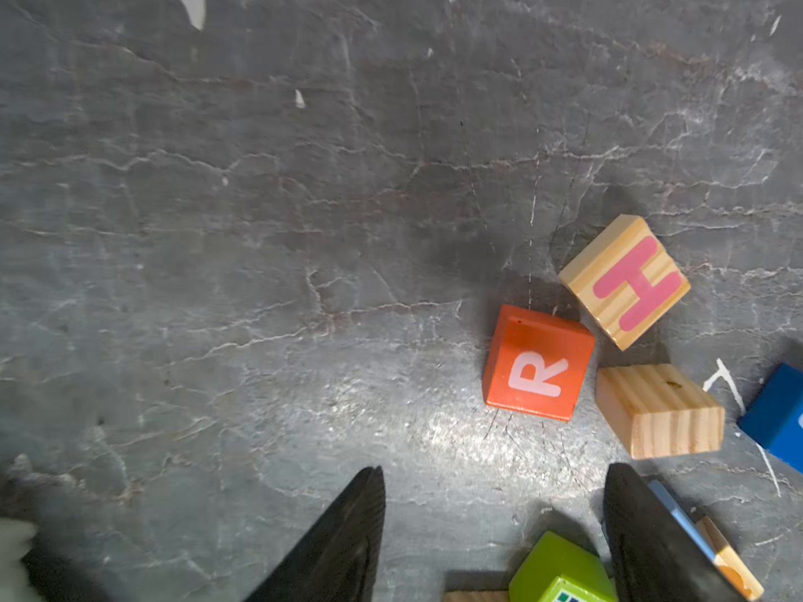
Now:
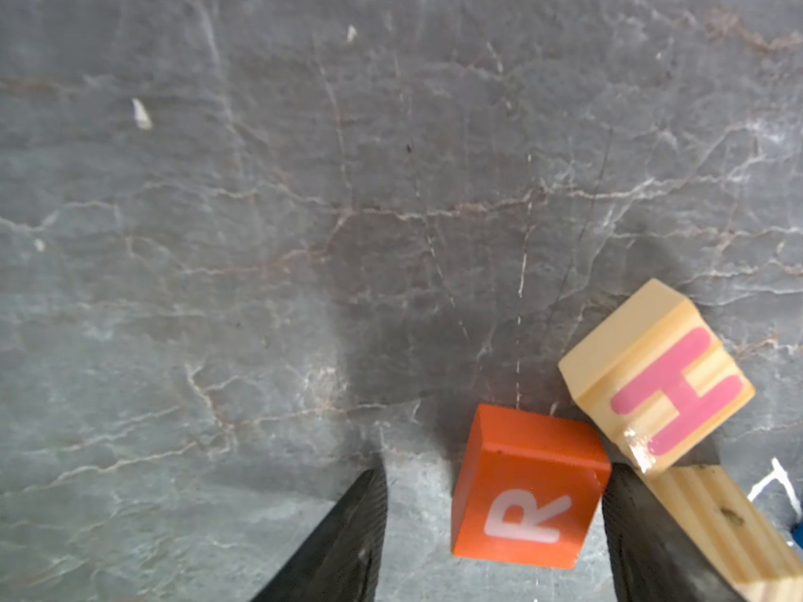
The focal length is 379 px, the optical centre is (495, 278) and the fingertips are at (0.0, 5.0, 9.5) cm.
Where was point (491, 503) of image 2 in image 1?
[513, 362]
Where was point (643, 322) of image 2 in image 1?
[613, 234]
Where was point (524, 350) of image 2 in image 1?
[534, 265]
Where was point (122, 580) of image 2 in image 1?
[239, 439]
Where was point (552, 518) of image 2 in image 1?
[555, 376]
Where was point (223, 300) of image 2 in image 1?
[335, 222]
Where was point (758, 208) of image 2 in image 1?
[689, 167]
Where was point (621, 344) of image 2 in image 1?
[599, 250]
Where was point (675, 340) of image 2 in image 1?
[634, 244]
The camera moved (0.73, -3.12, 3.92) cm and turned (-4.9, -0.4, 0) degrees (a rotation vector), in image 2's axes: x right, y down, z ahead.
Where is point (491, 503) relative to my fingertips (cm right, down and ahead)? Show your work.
Match in image 1: (513, 362)
Lens distortion: small
Without the rotation = (513, 362) rotated by (4.9, 0.4, 0) degrees = (515, 329)
Disparity in y = 329 - 503 = -174 px
Pixels from centre = 329 - 278 = 51 px
Depth = (focal length · move down - pixels from centre · move ahead) / disparity = (379 · (-3.12) - 51 · 3.92) / (-174) = (-1182.48 - 199.92) / (-174) = -1382.4 / (-174) = 7.9 cm
Right of the camera ≈ -0.1 cm
Down from the camera ≈ 4.4 cm
From the fingertips = (right, down, depth) - fingertips = (-0.1, 4.4, 7.9) - (0.0, 5.0, 9.5) = (-0.1, -0.6, -1.6) cm
Is that point where the fingertips would close? maybe
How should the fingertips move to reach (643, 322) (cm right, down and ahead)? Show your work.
Match in image 1: (613, 234)
Lens distortion: small
Without the rotation = (613, 234) rotated by (4.9, 0.4, 0) degrees = (618, 201)
Disparity in y = 201 - 322 = -121 px
Pixels from centre = 201 - 278 = -77 px
Depth = (focal length · move down - pixels from centre · move ahead) / disparity = (379 · (-3.12) - (-77) · 3.92) / (-121) = (-1182.48 - (-301.84)) / (-121) = -880.64 / (-121) = 7.3 cm
Right of the camera = (x - centre x) · depth / focal length = (643 - 495) · 7.3 / 379 = 2.9 cm
Down from the camera = (y - centre y) · depth / focal length = (322 - 278) · 7.3 / 379 = 0.8 cm
From the fingertips = (right, down, depth) - fingertips = (2.9, 0.8, 7.3) - (0.0, 5.0, 9.5) = (2.9, -4.2, -2.2) cm
Is that point where the fingertips would close? no
